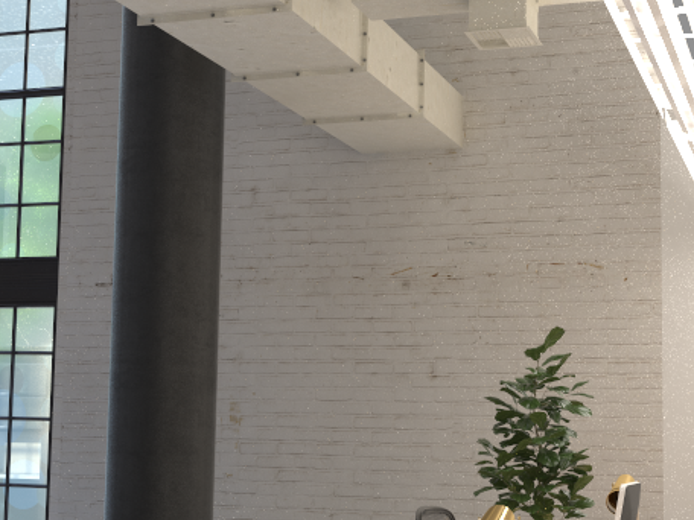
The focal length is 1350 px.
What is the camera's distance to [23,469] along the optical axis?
855cm

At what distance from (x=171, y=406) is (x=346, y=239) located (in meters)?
1.73

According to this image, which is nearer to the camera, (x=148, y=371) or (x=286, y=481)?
(x=148, y=371)

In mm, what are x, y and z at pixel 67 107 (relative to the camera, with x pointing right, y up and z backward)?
(-1731, 947, -8396)

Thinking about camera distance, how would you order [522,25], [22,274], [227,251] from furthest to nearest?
[22,274] > [227,251] > [522,25]

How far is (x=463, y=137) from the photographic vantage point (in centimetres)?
752

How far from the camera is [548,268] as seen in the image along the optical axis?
7263 millimetres

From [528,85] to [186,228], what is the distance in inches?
84.8

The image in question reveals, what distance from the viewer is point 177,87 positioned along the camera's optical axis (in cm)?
658

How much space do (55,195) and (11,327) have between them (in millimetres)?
900

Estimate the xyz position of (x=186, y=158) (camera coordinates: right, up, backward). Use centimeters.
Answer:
(-78, 49, -655)

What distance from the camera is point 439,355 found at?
292 inches

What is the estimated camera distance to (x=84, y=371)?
8125mm

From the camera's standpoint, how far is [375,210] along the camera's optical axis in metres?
7.64

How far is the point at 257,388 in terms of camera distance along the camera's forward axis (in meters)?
7.74

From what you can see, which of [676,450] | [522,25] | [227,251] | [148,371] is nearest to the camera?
[522,25]

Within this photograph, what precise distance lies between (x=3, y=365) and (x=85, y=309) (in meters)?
0.90

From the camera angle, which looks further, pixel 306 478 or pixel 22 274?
pixel 22 274

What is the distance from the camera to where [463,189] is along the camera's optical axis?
294 inches

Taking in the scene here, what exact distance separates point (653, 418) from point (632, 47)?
3.65m

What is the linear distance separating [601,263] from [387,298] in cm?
121

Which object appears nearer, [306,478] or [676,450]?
[676,450]

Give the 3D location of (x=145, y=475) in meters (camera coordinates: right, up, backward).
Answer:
(-0.95, -1.01, -6.33)
